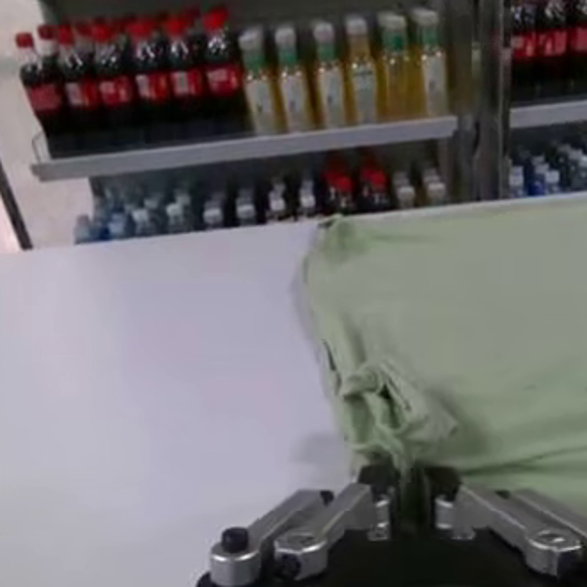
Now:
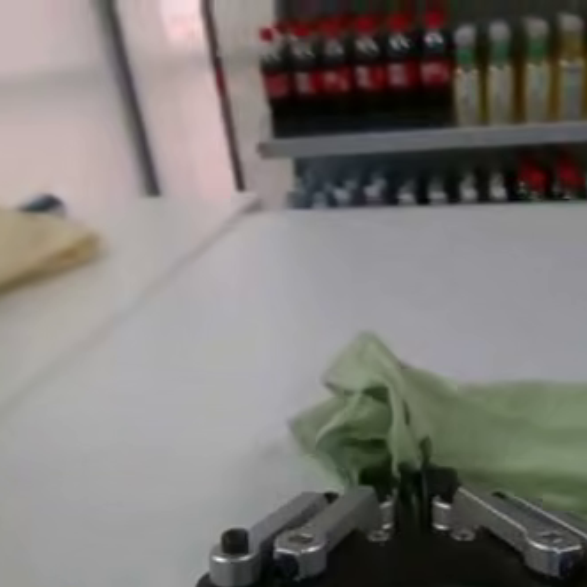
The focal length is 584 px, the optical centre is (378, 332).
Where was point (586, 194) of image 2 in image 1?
[394, 195]
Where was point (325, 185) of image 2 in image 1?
[125, 205]
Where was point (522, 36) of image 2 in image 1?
[309, 39]
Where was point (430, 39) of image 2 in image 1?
[212, 44]
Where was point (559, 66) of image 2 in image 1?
[350, 69]
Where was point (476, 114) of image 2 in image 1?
[272, 121]
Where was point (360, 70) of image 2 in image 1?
[140, 78]
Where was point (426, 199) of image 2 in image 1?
[234, 214]
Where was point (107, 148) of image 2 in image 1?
out of view
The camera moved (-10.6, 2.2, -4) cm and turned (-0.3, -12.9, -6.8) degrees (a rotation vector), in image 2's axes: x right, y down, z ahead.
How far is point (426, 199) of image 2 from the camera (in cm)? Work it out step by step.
Same point in image 1: (234, 214)
Lens distortion: small
With the camera's turn undone = (234, 214) rotated by (0.3, 12.9, 6.8) degrees = (383, 206)
Parallax in x = 383 − 426 = -43 px
Pixels from centre = 383 − 378 = 5 px
Depth = (focal length × move right − pixels from centre × move ahead) ÷ parallax = (584 × (-10.6) − 5 × (-4)) ÷ (-43) = (-6190.4 − (-20)) ÷ (-43) = -6170.4 ÷ (-43) = 143.5 cm
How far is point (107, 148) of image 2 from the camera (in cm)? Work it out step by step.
Same point in image 1: out of view, so can't triangulate
Depth by eye ≈ 200.0 cm
